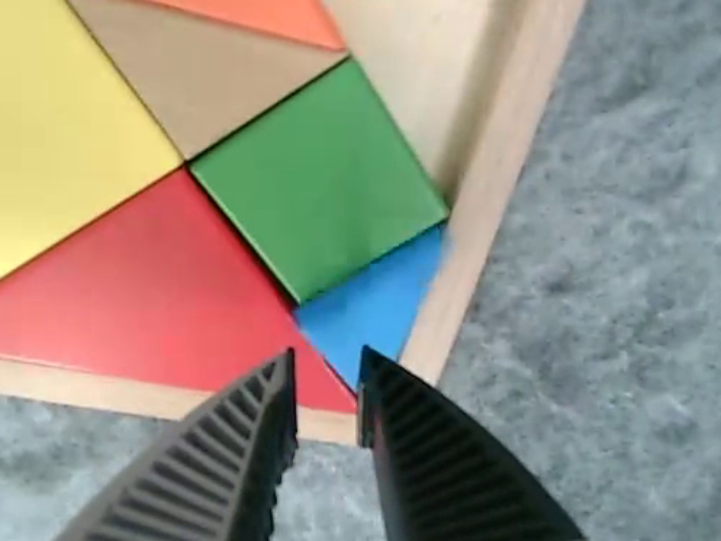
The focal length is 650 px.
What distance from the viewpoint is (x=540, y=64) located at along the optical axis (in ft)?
0.394

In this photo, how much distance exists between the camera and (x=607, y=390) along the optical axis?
0.169 m

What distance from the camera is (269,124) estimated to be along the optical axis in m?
0.121

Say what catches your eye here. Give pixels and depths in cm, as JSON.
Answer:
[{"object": "yellow triangle", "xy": [9, 128], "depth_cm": 11.9}, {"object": "tan triangle", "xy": [196, 77], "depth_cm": 11.7}, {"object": "red triangle", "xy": [124, 302], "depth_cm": 13.6}, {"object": "small light-blue triangle", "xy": [370, 302], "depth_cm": 13.8}, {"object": "green square", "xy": [318, 179], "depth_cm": 12.5}]

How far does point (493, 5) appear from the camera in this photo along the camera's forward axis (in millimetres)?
122

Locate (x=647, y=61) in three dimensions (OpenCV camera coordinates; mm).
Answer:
(57, -41, 131)

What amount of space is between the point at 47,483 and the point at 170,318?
7.1cm

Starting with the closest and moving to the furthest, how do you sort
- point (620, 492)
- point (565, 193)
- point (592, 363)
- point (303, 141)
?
1. point (303, 141)
2. point (565, 193)
3. point (592, 363)
4. point (620, 492)

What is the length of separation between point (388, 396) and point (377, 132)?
0.048 meters

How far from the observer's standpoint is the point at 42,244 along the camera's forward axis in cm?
12.9

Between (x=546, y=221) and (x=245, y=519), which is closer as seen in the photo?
(x=245, y=519)

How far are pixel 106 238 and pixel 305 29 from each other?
5.5 cm

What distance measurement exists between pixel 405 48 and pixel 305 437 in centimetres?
9.1

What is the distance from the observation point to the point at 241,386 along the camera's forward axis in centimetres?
11.2

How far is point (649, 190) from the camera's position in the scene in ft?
0.472

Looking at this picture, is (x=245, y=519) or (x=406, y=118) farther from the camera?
(x=406, y=118)

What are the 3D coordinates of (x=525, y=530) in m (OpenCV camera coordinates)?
(0.021, 0.033, 0.081)

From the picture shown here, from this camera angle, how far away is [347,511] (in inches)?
7.19
